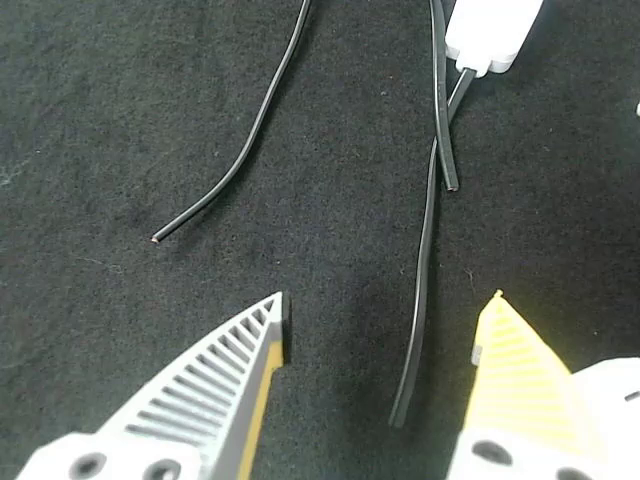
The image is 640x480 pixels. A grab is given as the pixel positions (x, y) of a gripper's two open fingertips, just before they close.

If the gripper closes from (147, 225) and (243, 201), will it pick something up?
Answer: No

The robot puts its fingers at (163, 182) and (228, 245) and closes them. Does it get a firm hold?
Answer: Yes

